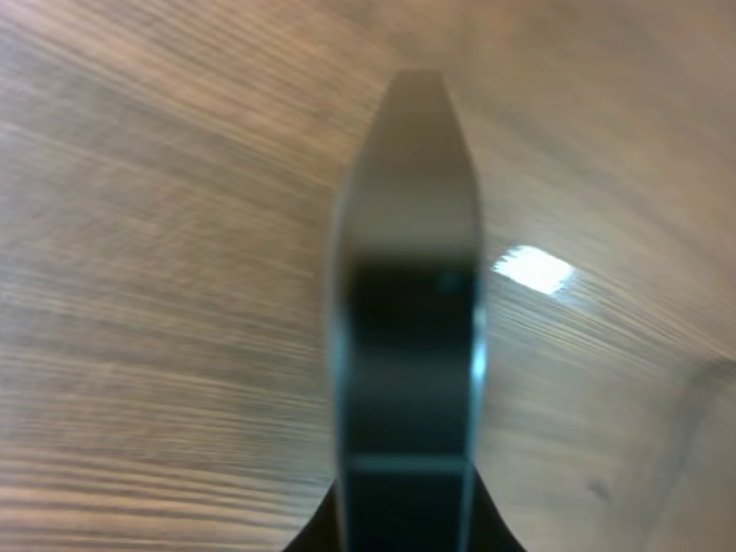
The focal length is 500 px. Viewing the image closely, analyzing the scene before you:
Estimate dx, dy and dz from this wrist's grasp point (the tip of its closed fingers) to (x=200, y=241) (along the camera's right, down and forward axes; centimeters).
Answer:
(-6.3, -4.5, 7.5)

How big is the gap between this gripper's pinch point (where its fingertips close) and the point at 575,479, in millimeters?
246

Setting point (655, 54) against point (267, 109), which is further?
point (655, 54)

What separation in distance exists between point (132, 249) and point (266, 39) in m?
0.078

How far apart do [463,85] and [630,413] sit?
0.227 meters

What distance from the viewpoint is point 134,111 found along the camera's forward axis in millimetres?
151

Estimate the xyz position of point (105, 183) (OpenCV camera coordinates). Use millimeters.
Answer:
(-77, -28, 154)

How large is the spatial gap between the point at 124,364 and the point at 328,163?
97 mm

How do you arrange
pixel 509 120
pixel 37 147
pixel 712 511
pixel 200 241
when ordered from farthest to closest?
1. pixel 712 511
2. pixel 509 120
3. pixel 200 241
4. pixel 37 147

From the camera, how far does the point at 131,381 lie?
0.177 metres

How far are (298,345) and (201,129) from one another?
8.4cm

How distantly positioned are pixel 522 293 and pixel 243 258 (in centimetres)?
12.6

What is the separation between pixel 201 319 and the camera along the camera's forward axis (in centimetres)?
17.8

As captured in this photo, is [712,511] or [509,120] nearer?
[509,120]

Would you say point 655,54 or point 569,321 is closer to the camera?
point 655,54

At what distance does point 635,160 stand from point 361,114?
0.457ft

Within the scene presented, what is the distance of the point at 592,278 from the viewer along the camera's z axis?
0.787ft

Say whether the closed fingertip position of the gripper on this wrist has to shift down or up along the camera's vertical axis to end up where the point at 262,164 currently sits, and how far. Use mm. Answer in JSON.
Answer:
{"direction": "up", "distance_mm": 71}

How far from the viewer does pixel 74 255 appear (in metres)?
0.158

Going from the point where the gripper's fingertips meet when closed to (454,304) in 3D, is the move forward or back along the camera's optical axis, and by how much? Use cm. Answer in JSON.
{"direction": "back", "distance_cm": 4.5}

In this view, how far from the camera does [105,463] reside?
183 mm

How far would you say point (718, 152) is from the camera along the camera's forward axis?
9.62 inches

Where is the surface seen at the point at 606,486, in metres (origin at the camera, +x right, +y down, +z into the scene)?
(0.154, 0.136, 0.306)

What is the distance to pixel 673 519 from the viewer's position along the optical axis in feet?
1.168

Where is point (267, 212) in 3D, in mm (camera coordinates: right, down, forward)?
(-34, -22, 174)

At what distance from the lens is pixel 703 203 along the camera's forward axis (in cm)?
25.2

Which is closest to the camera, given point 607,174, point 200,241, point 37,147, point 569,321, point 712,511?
point 37,147
